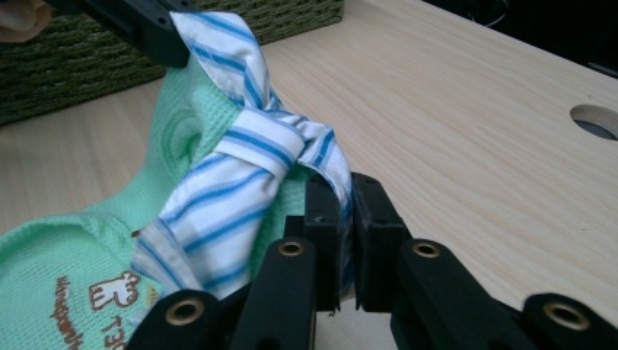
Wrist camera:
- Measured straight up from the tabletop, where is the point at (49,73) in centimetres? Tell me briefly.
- Relative to the tabletop, the height of the point at (49,73) is 3 cm.
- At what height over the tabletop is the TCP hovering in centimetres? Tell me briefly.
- The fingertips are 9 cm off the tabletop.
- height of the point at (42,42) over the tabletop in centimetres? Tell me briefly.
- Measured up from the tabletop, the point at (42,42) is at 6 cm.
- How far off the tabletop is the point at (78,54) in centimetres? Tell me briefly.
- The point at (78,54) is 4 cm above the tabletop.
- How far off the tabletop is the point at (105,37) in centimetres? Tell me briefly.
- Measured up from the tabletop, the point at (105,37) is at 5 cm.
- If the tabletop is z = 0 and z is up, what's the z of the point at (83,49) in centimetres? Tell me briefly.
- The point at (83,49) is 4 cm above the tabletop.
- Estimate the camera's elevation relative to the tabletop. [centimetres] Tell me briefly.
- The camera is 17 cm above the tabletop.
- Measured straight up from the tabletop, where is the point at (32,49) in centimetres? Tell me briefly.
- Relative to the tabletop, the height of the point at (32,49) is 5 cm.
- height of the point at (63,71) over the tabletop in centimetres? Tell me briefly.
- Relative to the tabletop, the height of the point at (63,71) is 3 cm.
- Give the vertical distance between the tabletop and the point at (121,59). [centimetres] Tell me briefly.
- Relative to the tabletop, the height of the point at (121,59) is 3 cm.
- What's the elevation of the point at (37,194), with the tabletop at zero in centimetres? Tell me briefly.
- The point at (37,194) is 0 cm above the tabletop.
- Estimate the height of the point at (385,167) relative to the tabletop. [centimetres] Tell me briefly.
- Measured up from the tabletop, the point at (385,167) is at 0 cm.
